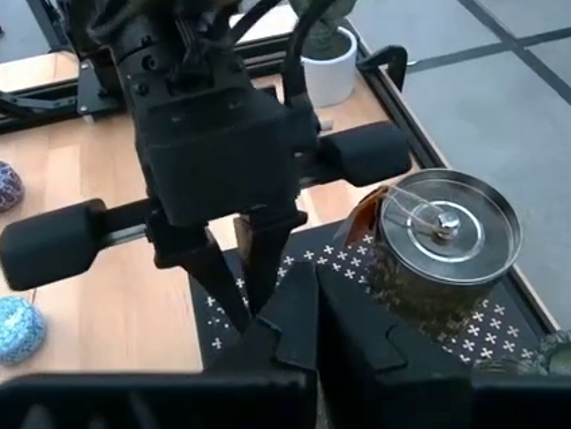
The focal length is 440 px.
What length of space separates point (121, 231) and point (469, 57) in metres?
2.189

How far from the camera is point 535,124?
1.757 m

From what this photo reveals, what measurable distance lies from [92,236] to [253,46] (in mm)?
588

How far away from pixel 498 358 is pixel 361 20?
228.0 cm

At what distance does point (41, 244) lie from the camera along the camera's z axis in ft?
0.565

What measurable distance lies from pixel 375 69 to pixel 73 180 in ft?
1.506

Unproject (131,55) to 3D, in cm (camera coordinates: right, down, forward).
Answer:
(-6.5, -6.7, 18.1)

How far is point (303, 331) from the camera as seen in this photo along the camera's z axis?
7.1cm

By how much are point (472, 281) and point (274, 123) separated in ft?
0.462

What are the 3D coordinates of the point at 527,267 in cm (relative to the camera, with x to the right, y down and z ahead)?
(76.1, 16.7, 138.7)

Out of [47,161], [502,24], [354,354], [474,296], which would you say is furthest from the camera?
[502,24]

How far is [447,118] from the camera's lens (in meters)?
1.800

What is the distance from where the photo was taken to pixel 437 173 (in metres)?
0.262

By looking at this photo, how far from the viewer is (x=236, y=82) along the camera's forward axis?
0.584 ft

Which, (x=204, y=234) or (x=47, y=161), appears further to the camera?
(x=47, y=161)

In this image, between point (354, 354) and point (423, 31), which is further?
point (423, 31)

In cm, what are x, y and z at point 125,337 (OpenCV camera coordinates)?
(-16.4, 12.6, 44.4)

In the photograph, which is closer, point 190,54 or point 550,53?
point 190,54

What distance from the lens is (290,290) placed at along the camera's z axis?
8.7 cm

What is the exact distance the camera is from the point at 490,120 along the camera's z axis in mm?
1784

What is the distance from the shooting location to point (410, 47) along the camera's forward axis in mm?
2107

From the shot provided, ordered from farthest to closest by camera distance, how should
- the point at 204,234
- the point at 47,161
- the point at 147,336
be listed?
1. the point at 47,161
2. the point at 147,336
3. the point at 204,234

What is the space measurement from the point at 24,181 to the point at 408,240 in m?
0.541
